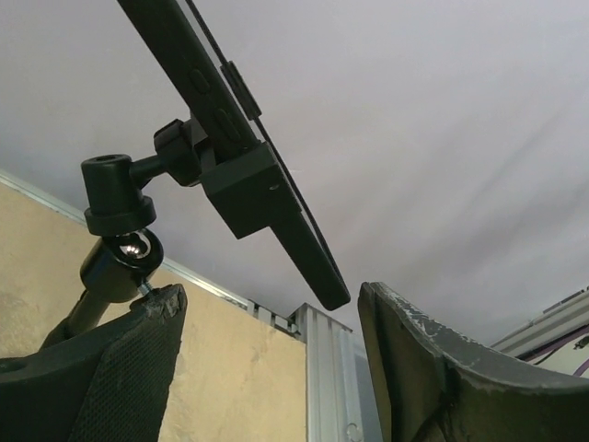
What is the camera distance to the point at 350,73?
14.93 inches

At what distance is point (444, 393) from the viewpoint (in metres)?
0.07

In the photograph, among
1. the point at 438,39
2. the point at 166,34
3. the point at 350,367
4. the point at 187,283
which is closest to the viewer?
the point at 166,34

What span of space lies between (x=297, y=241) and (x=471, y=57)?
322mm

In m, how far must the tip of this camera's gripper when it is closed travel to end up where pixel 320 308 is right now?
0.46

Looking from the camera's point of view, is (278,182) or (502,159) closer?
(278,182)

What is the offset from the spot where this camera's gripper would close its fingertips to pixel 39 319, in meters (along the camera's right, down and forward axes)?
(-0.214, 0.058, 0.191)

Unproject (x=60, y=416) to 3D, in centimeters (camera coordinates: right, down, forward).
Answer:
(-4.2, 3.5, 7.1)

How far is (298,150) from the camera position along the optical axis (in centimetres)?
43.2

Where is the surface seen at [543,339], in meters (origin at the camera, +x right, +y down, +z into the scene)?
(0.371, 0.176, 0.576)

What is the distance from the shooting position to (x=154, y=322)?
0.12m

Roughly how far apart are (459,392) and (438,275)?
508mm

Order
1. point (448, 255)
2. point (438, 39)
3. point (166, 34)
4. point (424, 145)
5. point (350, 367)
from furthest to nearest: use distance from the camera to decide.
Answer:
1. point (350, 367)
2. point (448, 255)
3. point (424, 145)
4. point (438, 39)
5. point (166, 34)

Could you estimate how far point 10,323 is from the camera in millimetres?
324

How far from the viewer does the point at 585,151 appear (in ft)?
1.39

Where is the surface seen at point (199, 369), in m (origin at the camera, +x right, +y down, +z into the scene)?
(-0.099, 0.155, 0.412)

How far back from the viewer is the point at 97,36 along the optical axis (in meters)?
0.36

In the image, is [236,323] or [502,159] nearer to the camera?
[502,159]

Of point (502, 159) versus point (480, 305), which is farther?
point (480, 305)

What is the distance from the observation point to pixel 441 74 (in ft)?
1.24

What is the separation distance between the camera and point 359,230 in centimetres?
49.9

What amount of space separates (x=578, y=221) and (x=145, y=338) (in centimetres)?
54.3

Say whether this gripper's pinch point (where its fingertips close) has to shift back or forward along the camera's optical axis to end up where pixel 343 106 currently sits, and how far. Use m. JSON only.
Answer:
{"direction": "forward", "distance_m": 0.251}

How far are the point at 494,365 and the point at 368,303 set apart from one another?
0.07m

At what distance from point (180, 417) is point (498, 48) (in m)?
0.45

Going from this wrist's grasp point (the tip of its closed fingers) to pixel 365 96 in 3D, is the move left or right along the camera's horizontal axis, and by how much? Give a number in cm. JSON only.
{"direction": "right", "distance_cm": 7.6}

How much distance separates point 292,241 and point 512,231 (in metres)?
0.45
